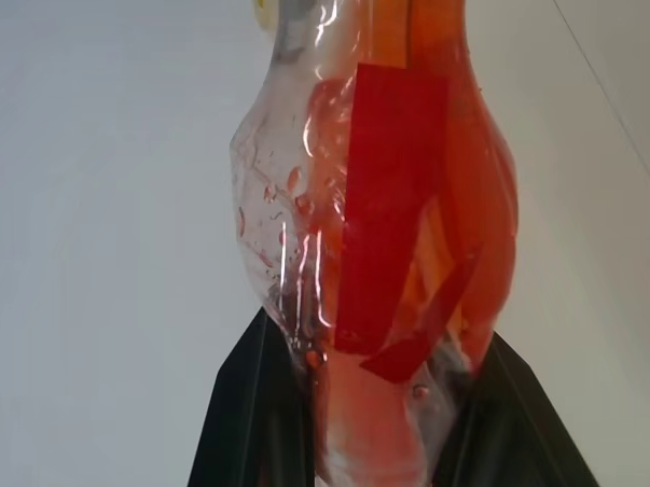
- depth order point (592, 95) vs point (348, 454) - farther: point (592, 95)
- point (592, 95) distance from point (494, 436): 10.2 in
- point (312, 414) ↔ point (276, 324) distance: 0.6 in
